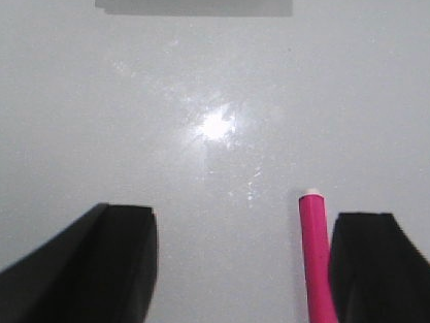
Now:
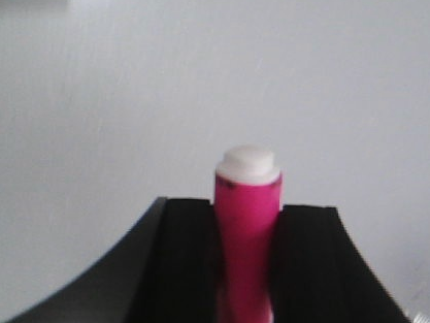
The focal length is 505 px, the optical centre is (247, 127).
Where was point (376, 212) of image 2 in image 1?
out of view
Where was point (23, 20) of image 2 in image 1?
[269, 6]
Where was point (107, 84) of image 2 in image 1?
[317, 40]
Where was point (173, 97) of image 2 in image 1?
[359, 49]
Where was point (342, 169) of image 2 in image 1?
out of view
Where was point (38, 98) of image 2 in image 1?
[275, 46]
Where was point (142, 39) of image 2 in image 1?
[340, 17]
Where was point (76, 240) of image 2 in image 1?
[294, 126]
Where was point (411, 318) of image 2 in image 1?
out of view
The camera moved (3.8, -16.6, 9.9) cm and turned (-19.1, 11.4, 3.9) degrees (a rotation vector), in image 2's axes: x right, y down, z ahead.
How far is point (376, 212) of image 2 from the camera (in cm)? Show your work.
In image 1: out of view, so can't triangulate
Depth by eye ≈ 24.4 cm
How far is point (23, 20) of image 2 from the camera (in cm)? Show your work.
In image 1: (269, 6)
Lens distortion: small
With the camera's turn undone = (269, 6) rotated by (19.1, -11.4, -3.9) degrees = (146, -197)
Parallax in y = -197 - 20 = -217 px
Pixels from centre = -197 - 127 = -324 px
Depth = (focal length · move down - pixels from centre · move ahead) / parallax = (505 · (-16.6) - (-324) · 9.9) / (-217) = (-8383 - (-3207.6)) / (-217) = -5175.4 / (-217) = 23.8 cm
